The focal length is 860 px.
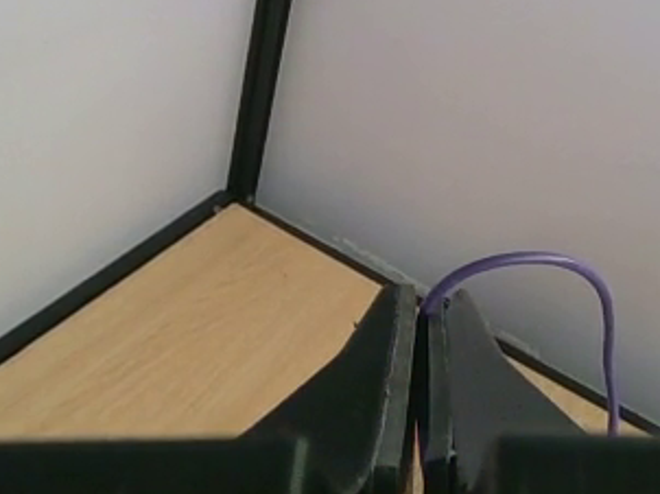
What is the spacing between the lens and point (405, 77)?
3.051ft

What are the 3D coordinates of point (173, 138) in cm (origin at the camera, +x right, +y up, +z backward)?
(-16.8, 11.8, -94.9)

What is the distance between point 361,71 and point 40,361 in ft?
1.468

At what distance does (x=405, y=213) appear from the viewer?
1017 mm

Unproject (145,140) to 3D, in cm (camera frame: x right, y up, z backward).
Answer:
(-18.9, 11.1, -90.6)

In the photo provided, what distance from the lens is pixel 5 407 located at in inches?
30.69

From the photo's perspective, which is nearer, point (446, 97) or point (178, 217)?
point (446, 97)

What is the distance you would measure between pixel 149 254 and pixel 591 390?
522 mm

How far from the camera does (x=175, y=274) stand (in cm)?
94.7

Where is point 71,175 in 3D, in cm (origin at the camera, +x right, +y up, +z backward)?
(-24.1, 6.8, -83.0)

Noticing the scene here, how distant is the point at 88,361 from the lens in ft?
2.735

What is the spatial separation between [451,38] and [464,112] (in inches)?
3.21

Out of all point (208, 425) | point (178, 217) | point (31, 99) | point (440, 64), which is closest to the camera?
point (31, 99)

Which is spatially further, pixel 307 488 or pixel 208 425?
pixel 208 425

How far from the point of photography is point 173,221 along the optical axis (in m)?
1.035

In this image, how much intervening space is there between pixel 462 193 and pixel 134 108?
36.3 cm

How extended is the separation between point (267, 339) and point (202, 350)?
6.8 centimetres

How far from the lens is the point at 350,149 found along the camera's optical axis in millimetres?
1016

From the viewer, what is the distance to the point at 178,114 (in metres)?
0.935

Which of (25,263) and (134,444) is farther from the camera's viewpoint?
(25,263)

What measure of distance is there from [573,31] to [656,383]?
0.410 metres

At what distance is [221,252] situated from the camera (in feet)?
3.249

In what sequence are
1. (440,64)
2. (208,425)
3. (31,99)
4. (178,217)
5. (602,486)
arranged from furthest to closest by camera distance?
(178,217) → (440,64) → (208,425) → (31,99) → (602,486)
